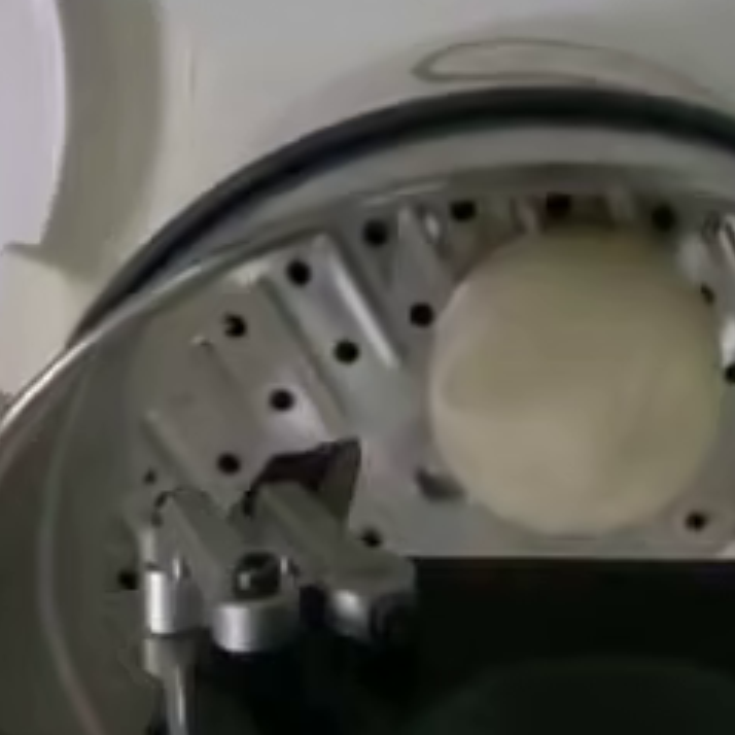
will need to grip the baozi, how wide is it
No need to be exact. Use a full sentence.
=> The real-world width of the baozi is close to 7 cm.
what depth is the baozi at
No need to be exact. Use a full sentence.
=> The estimated depth of the baozi from the camera is 23 cm.
